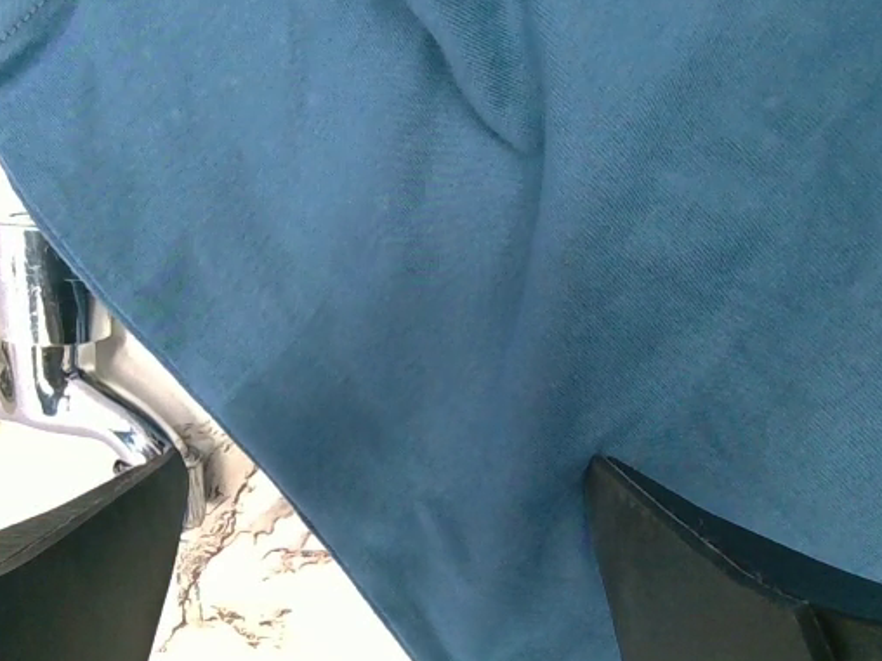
- the chrome fitting at pixel <32, 353> axial distance ahead of gripper: 3.0 cm
- sideways offset of the chrome fitting at pixel <32, 353> from fingertips: Left 8.7 cm
